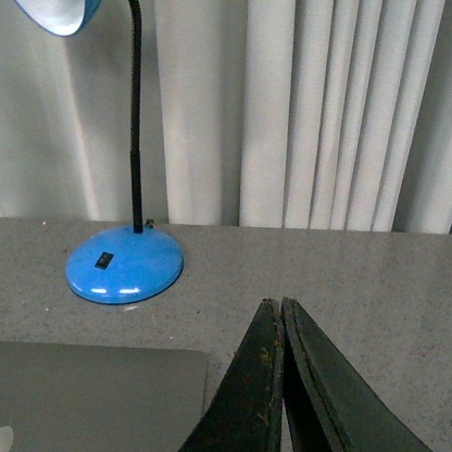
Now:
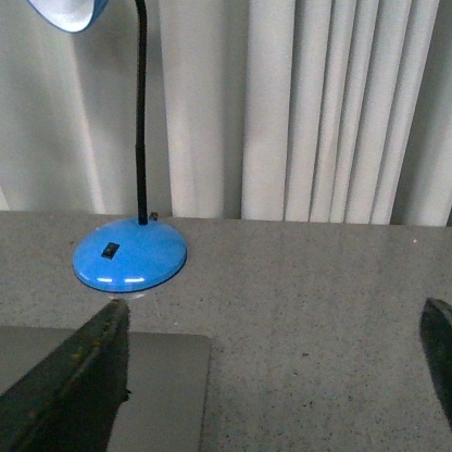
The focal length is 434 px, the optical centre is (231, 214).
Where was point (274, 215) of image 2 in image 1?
[273, 222]
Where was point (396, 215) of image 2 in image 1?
[398, 222]
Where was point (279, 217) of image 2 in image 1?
[278, 224]
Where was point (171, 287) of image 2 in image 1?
[166, 298]
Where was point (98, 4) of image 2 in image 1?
[89, 6]
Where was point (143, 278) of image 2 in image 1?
[138, 289]
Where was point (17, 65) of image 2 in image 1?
[8, 68]
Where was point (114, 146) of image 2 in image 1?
[109, 151]
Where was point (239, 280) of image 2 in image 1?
[237, 291]
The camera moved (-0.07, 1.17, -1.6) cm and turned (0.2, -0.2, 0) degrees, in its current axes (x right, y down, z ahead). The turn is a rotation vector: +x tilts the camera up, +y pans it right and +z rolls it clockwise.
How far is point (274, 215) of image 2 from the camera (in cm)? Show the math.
Same point in image 1: (273, 222)
Lens distortion: small
Corrected for the turn = (273, 222) rotated by (-0.2, 0.2, 0) degrees = (275, 224)
Disparity in y = 224 − 215 = 9 px, too small to triangulate
Depth by eye ≈ 62.5 cm
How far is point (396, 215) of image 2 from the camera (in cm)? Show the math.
Same point in image 1: (398, 222)
Lens distortion: small
Corrected for the turn = (398, 222) rotated by (-0.2, 0.2, 0) degrees = (400, 224)
Disparity in y = 224 − 215 = 9 px, too small to triangulate
Depth by eye ≈ 64.2 cm
